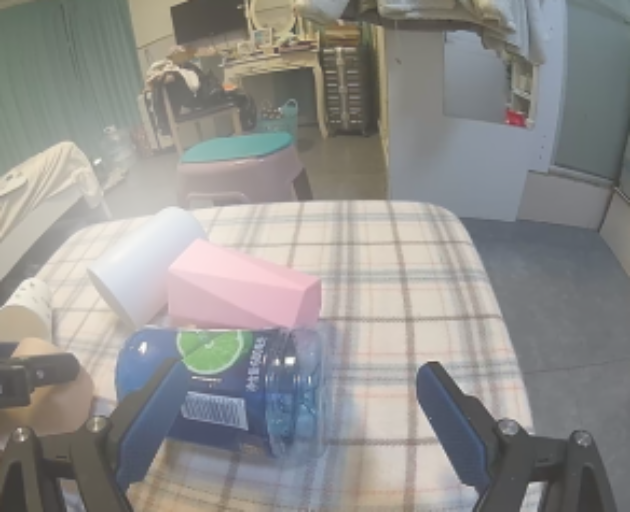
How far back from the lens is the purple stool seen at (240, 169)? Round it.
66 centimeters.
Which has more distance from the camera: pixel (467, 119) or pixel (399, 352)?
Pixel (467, 119).
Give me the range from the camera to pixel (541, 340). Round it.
70 centimeters.
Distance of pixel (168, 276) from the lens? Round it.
19 centimeters.
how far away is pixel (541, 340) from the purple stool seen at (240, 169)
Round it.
96 centimeters.
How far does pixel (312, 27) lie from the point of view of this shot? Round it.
190 centimeters.
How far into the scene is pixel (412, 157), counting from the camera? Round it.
108 centimeters.
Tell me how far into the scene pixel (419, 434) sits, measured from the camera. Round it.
14 centimeters.
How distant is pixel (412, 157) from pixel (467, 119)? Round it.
28 centimeters.
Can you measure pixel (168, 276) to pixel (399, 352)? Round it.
16 centimeters.
